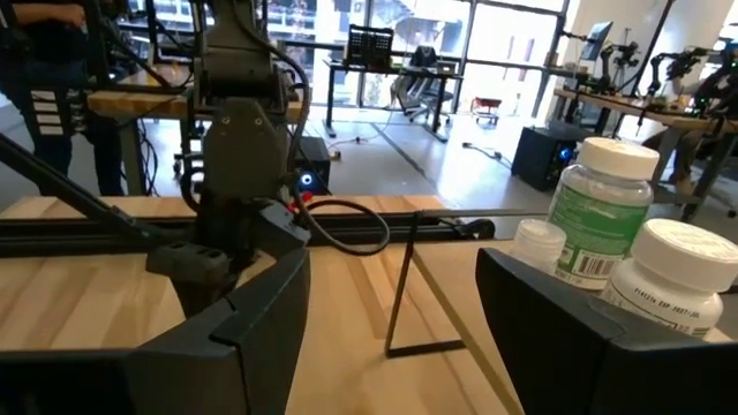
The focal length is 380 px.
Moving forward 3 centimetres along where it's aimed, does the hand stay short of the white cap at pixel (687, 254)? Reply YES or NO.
YES
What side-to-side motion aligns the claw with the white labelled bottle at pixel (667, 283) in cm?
14.6 centimetres to the right
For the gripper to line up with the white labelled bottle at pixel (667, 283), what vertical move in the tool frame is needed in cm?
5.1 centimetres down
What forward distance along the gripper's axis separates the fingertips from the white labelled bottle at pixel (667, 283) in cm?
7.0 centimetres
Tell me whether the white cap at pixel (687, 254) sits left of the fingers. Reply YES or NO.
NO
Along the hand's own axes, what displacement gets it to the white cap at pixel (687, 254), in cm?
14.8 centimetres to the right; 3.2 centimetres down; 6.6 centimetres forward
